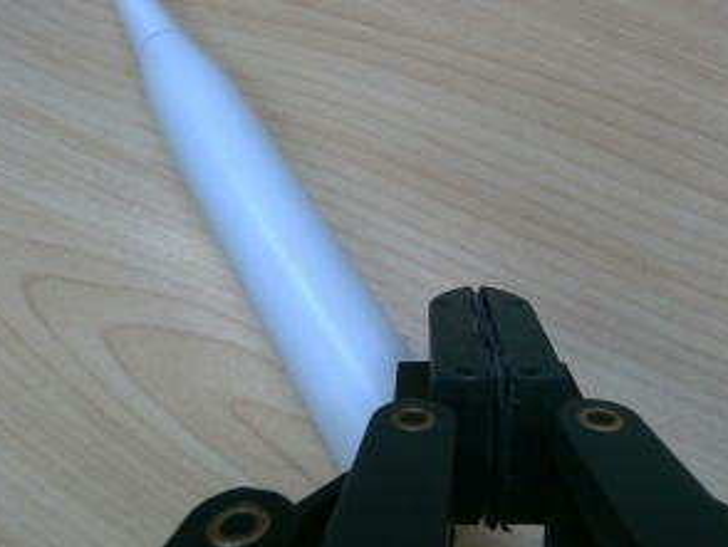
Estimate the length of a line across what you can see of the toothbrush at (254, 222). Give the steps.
True span ≈ 2.3 cm
Endpoints: (222, 240), (304, 195)
Span in the image = sqrt((304 - 222)^2 + (240 - 195)^2) = 94 px
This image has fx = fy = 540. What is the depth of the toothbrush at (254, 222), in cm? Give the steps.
Distance = focal length * true span / span in the image = 540 * 2.3 / 94 = 13.2 cm
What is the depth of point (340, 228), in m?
0.145
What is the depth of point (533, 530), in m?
0.116
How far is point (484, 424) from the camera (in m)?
0.078
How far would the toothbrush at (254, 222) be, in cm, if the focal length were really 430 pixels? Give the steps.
Distance = focal length * true span / span in the image = 430 * 2.3 / 94 = 10.5 cm
